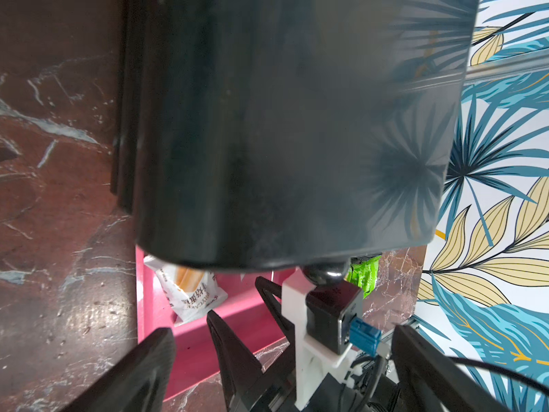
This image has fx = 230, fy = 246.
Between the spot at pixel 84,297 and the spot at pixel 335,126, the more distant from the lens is the spot at pixel 84,297.
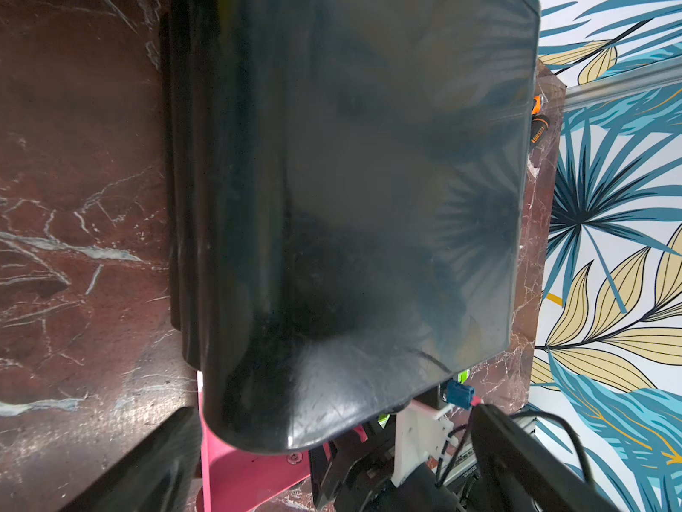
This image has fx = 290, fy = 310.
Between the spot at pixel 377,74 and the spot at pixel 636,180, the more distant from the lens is the spot at pixel 636,180.
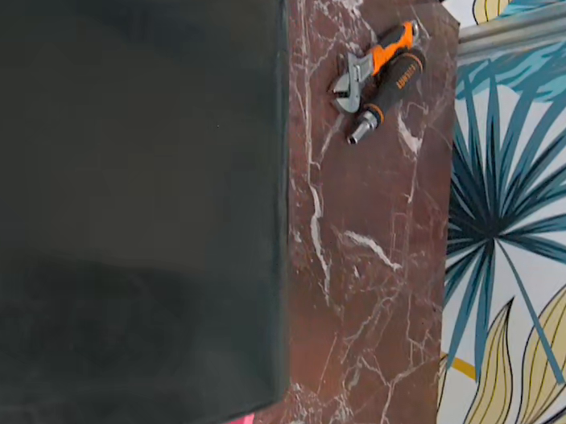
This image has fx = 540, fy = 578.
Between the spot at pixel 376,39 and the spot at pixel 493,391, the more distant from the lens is the spot at pixel 493,391.
